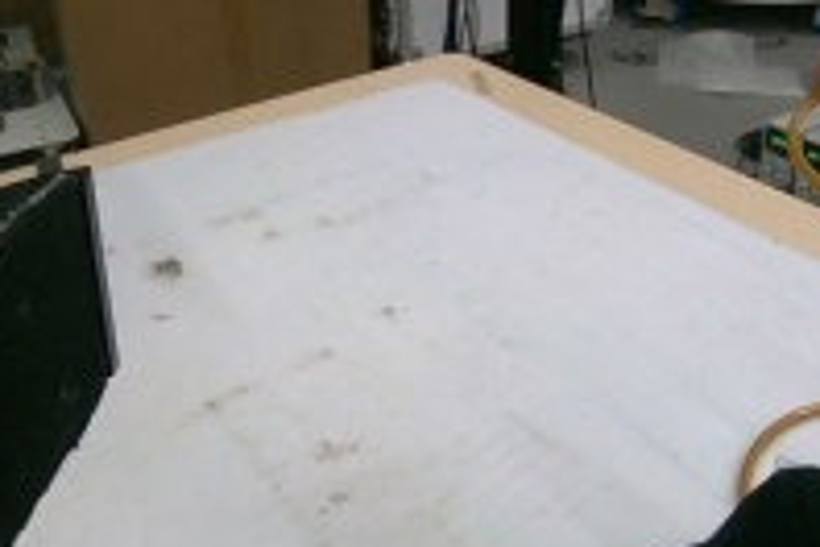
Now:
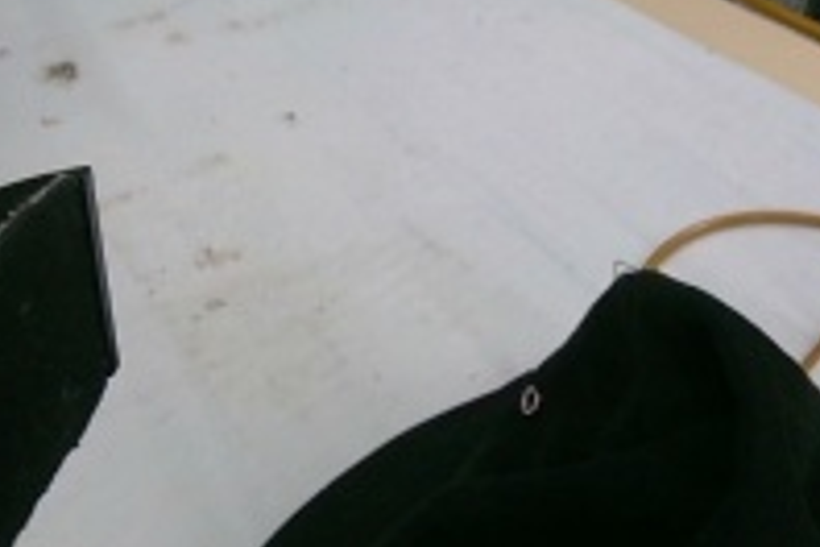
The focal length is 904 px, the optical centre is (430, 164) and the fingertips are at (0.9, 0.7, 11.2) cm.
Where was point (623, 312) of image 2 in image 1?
[789, 507]
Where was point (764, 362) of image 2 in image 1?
out of view
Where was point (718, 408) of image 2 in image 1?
out of view
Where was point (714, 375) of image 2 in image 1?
out of view
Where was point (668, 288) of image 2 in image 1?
out of view
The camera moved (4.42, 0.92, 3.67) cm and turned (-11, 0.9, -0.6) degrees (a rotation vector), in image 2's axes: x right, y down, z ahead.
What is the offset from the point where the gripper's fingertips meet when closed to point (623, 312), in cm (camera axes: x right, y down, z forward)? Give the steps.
Same point in image 1: (789, 507)
Lens distortion: small
Without the rotation = (789, 507) rotated by (11, -0.9, 0.6) degrees = (752, 322)
Disparity in x = 752 − 623 = 129 px
Pixels from centre = 752 − 430 = 322 px
Depth = (focal length × move right − pixels from centre × move ahead) ÷ disparity = (904 × 4.42 − 322 × 3.67) ÷ 129 = (3995.68 − 1181.74) ÷ 129 = 2813.94 ÷ 129 = 21.8 cm
Right of the camera = (x − centre x) × depth ÷ focal length = (623 − 430) × 21.8 ÷ 904 = 4.7 cm
Down from the camera = (y − centre y) × depth ÷ focal length = (312 − 164) × 21.8 ÷ 904 = 3.6 cm
Offset = (right, down, depth) − fingertips = (4.7, 3.6, 21.8) − (0.9, 0.7, 11.2) = (3.8, 2.9, 10.6) cm
Is that point where the fingertips would close? no
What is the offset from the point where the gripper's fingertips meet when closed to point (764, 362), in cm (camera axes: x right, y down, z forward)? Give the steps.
Same point in image 1: out of view, so can't triangulate
Depth by eye ≈ 15.2 cm
Right of the camera = (x − centre x) × depth ÷ focal length = (764 − 430) × 15.2 ÷ 904 = 5.6 cm
Down from the camera = (y − centre y) × depth ÷ focal length = (362 − 164) × 15.2 ÷ 904 = 3.3 cm
Offset = (right, down, depth) − fingertips = (5.6, 3.3, 15.2) − (0.9, 0.7, 11.2) = (4.7, 2.6, 4.0) cm
Is that point where the fingertips would close? no
